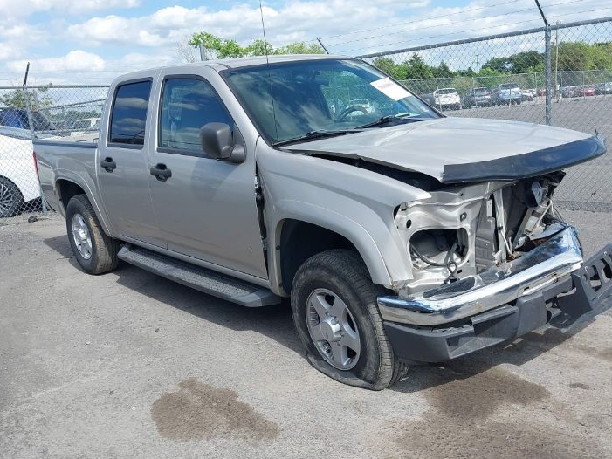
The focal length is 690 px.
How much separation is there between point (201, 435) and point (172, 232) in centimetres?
218

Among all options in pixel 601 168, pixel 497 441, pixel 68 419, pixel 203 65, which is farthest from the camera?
pixel 601 168

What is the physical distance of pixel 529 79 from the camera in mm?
10283

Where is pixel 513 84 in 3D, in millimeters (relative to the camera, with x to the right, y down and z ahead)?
(3199, -2237, 10588)

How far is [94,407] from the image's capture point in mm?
4441

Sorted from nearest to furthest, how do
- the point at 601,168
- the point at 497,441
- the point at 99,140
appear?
the point at 497,441 < the point at 99,140 < the point at 601,168

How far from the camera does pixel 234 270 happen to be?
5.20 m

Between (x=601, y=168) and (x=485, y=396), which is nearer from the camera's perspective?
(x=485, y=396)

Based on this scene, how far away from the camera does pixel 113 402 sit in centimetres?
449

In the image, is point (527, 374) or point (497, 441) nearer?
point (497, 441)

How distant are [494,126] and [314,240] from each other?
1.43 metres

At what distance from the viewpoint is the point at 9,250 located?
9.42 metres

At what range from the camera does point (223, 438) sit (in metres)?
3.89

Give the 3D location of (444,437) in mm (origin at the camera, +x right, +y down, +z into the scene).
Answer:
(747, 1121, 3673)

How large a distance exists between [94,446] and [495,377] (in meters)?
2.47

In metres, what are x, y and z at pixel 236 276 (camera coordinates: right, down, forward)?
(-0.53, 0.35, 5.19)

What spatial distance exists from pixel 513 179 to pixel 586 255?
10.2ft

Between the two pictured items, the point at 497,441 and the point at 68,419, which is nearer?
the point at 497,441

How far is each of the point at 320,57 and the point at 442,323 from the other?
2884 millimetres

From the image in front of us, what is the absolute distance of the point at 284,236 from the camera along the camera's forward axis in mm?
4602

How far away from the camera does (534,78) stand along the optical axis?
10.0m

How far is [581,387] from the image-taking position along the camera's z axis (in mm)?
4104

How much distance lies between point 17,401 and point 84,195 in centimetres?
325
